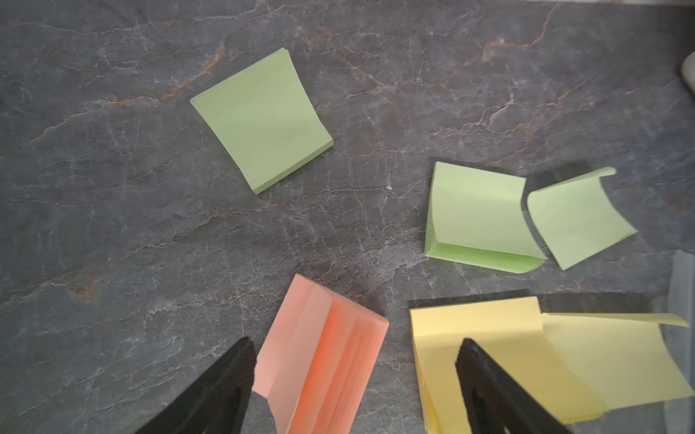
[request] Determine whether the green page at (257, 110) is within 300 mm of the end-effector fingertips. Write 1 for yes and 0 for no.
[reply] 1
